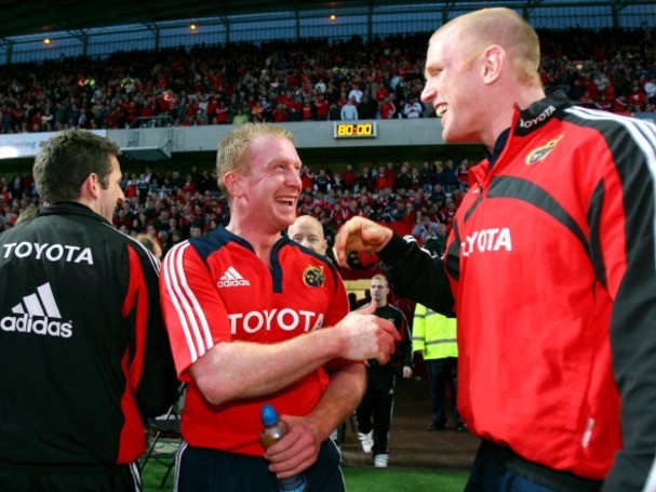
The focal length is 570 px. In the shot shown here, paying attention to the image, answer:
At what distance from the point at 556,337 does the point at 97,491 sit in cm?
178

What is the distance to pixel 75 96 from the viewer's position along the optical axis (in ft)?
88.7

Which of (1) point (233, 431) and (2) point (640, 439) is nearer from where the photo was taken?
(2) point (640, 439)

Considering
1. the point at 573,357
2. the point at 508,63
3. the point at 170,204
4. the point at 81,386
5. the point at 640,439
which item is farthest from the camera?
the point at 170,204

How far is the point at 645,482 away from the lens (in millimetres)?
1093

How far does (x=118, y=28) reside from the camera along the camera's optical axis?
32.8 metres

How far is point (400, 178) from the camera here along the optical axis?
19460 millimetres

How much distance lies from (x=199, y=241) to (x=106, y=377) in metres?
0.65

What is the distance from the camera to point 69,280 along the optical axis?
2.25 m

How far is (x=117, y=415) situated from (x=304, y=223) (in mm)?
2626

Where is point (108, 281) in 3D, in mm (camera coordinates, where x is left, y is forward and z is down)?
(878, 2300, 143)

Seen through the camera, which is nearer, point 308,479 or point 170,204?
point 308,479

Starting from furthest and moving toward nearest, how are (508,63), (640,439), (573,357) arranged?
1. (508,63)
2. (573,357)
3. (640,439)

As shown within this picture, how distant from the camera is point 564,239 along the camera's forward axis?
1434 mm

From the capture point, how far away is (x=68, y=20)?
30081mm

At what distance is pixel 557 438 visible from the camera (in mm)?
1449

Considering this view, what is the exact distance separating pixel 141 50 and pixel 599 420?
34.7 meters

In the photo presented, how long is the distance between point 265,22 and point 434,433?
93.9 feet

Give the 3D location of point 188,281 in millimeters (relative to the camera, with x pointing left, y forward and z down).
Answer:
(502, 2066, 128)

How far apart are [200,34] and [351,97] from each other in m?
13.8

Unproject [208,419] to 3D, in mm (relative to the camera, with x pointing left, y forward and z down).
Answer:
(444, 2126, 641)

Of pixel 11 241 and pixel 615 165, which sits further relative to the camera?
pixel 11 241

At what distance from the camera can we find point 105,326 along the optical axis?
2.27 meters
